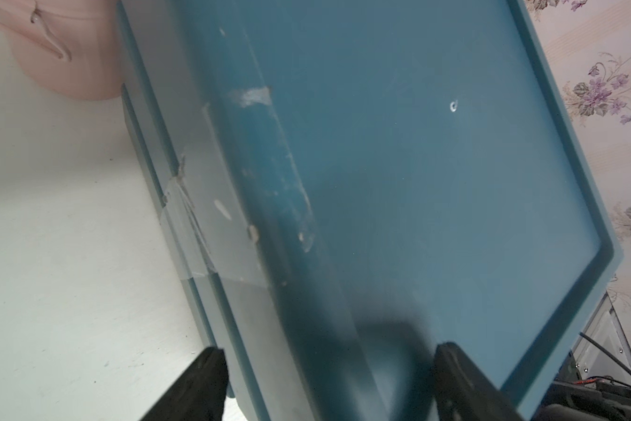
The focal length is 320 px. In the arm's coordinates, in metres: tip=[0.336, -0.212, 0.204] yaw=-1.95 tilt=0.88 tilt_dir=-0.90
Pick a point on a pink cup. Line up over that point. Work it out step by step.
Pink cup: at (59, 28)
Going straight down, the gripper lands at: (331, 359)
Error right in the image ≈ -0.108 m
Error up in the image ≈ 0.149 m
Image right, in the arm's axes = (cos(yaw), sin(yaw)) = (cos(-1.95), sin(-1.95)) = (-0.370, -0.929)
Image up, in the arm's axes = (-sin(yaw), cos(yaw)) = (0.929, -0.370)
Move = error right · image right + error up · image up = -0.108 · (-0.370, -0.929) + 0.149 · (0.929, -0.370) = (0.178, 0.045) m
Goal = tip + move = (0.336, -0.212) + (0.178, 0.045) = (0.514, -0.167) m
Distance to move = √(0.178² + 0.045²) = 0.184 m
Lined up before the move (within 0.02 m)? 0.184 ≥ 0.02, so no
